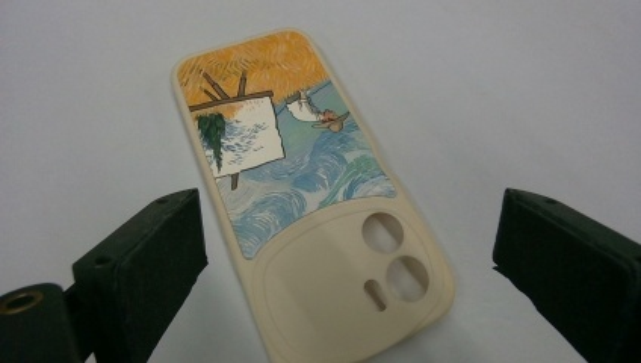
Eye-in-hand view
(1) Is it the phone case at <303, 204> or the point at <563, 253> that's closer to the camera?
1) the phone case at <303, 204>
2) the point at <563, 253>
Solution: 2)
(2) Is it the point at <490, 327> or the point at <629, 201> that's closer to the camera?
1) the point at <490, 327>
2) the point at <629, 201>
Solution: 1)
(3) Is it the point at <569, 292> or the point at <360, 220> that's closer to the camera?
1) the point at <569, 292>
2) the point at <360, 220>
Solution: 1)
